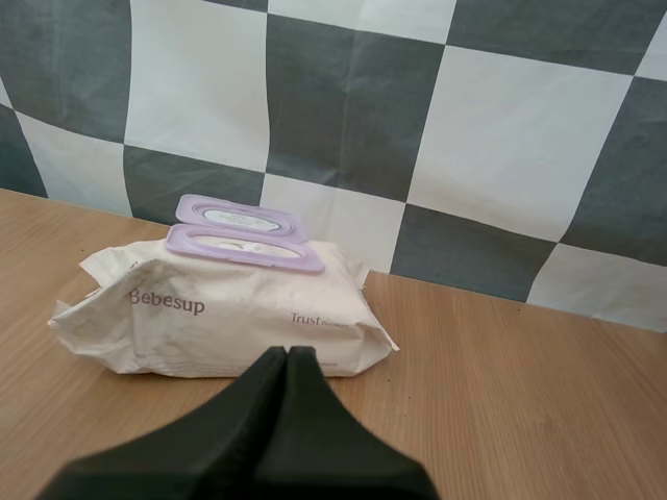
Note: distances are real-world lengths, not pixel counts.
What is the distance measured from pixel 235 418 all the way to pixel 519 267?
42.0 centimetres

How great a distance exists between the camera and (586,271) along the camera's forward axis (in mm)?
416

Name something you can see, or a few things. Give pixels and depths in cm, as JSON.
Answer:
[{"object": "purple lid", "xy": [241, 218], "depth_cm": 33.8}]

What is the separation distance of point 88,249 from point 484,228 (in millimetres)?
399

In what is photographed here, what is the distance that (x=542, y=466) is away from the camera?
0.882ft

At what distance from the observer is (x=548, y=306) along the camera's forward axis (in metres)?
0.448

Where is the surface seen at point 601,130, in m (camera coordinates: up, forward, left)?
(0.108, 0.349, -0.232)

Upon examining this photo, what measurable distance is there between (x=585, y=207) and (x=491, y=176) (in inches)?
3.68

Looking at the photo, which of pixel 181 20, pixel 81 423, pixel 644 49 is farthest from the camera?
pixel 181 20

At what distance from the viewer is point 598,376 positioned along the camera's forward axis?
0.359 metres

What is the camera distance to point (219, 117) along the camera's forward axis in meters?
0.421

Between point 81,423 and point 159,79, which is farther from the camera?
point 159,79

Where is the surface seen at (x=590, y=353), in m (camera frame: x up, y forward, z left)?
(-0.096, 0.387, -0.246)

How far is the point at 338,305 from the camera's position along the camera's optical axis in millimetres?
282

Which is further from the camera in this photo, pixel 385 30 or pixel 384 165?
pixel 384 165

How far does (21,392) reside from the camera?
0.253 meters

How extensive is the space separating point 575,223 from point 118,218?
19.15 inches

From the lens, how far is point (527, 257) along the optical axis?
1.389 feet
